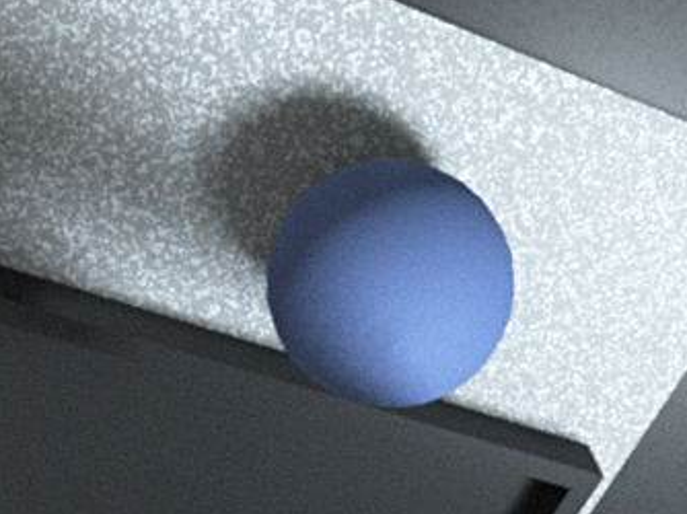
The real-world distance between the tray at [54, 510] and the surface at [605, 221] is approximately 7.4 in.
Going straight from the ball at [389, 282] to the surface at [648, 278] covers 3.9 in.
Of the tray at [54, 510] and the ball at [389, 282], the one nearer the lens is the ball.
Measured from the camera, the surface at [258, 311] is 7.7 in away.
